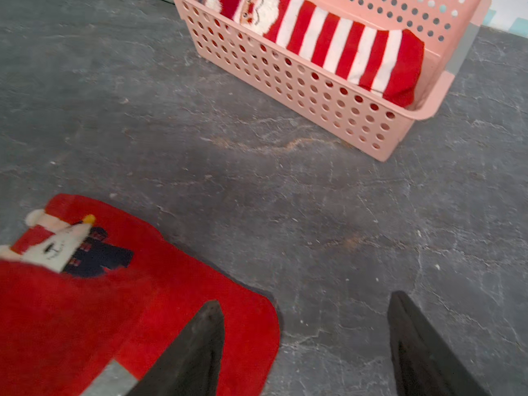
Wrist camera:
[request] How far must the fingertips go to be at the red-and-white striped Santa sock @ (331, 38)? Use m. Return JSON.
[reply] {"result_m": 0.286}
[request] Is the pink basket @ (297, 97) beyond where the jaws end up after a 0.1 metres advance along their pointing direction? Return JSON.
[reply] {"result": true}
[request] The gripper should point straight at the pink basket @ (297, 97). How far must it move in each in-plane direction? Use m. Return JSON. Positive means right and up.
[reply] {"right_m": -0.006, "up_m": 0.018}
